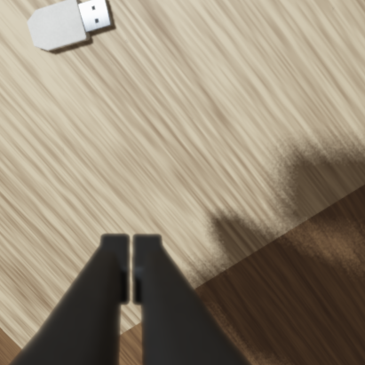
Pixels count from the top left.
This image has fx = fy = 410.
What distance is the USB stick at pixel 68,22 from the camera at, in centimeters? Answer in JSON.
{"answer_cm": 17.8}

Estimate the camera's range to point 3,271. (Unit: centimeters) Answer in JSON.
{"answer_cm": 23.0}

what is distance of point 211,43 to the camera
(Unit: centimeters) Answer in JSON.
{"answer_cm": 18.6}

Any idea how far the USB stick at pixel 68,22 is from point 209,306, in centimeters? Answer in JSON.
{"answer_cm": 16.0}

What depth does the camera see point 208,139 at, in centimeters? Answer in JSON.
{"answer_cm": 19.9}

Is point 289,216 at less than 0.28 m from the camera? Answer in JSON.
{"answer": true}

